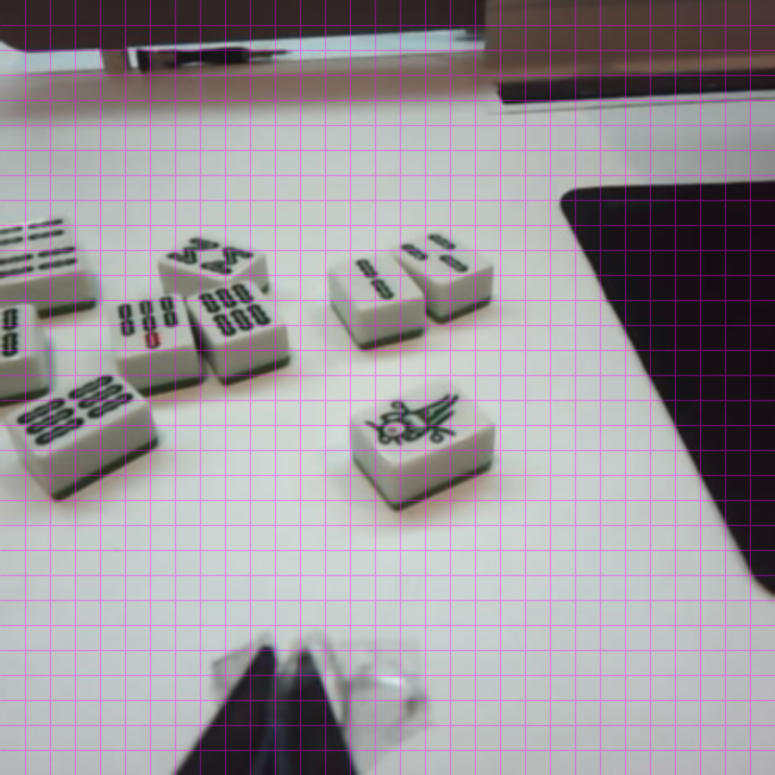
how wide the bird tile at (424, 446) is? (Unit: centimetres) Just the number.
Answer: 4.8
